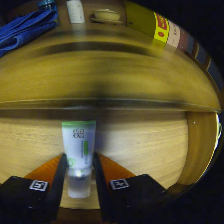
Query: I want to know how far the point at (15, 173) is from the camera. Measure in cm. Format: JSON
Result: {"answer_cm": 8.4}
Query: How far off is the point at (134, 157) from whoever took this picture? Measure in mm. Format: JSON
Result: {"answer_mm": 143}
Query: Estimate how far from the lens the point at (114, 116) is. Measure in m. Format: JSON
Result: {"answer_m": 0.152}
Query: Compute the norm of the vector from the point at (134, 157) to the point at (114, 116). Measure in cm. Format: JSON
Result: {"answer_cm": 8.0}
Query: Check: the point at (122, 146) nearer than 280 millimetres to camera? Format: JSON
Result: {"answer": true}
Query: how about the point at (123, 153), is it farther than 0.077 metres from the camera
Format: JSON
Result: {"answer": true}
